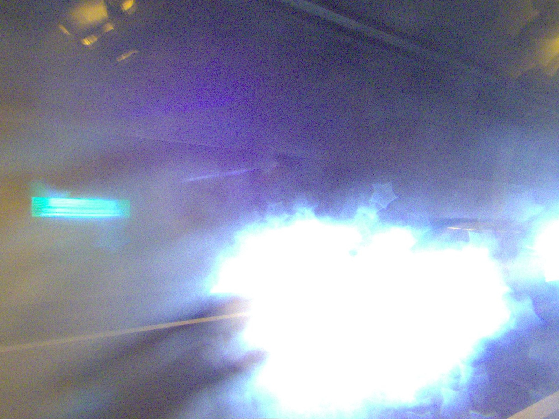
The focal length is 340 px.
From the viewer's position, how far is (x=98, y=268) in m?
5.47

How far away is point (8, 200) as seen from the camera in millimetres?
4955

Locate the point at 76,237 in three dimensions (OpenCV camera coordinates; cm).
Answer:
(-321, 43, 536)

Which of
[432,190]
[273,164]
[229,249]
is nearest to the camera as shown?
[229,249]

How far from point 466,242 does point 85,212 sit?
586 centimetres

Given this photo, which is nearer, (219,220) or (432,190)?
(219,220)

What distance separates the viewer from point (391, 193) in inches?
366

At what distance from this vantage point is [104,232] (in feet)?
18.4

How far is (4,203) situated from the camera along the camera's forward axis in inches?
194

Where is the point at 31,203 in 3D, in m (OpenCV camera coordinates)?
(-3.74, -0.09, 5.10)

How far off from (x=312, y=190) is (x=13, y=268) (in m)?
5.66

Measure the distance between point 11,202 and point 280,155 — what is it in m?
4.72

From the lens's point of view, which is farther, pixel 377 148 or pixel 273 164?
pixel 377 148

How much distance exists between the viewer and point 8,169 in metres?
4.96

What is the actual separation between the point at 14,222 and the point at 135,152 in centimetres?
202

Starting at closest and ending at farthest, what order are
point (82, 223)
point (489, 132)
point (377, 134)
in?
point (82, 223) → point (377, 134) → point (489, 132)

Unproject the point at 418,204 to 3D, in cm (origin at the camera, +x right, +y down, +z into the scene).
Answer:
(395, -14, 992)

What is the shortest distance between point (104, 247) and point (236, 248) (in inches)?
92.9

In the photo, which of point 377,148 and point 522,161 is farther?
point 522,161

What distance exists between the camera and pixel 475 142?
11.0 metres

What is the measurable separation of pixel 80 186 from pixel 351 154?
5.86m

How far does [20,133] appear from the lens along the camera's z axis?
500cm

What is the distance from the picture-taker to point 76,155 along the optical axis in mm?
5365
